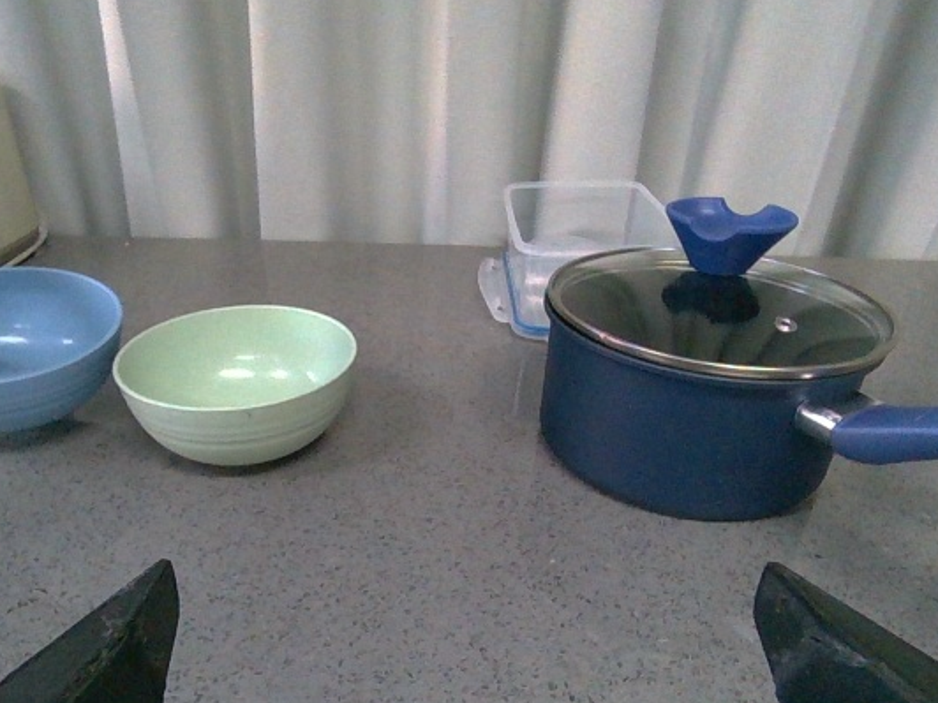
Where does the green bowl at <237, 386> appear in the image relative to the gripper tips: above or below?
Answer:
above
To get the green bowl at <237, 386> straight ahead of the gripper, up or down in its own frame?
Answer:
down
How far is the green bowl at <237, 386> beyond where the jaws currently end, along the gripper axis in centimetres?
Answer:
32.5
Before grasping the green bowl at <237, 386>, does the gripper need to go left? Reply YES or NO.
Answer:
YES
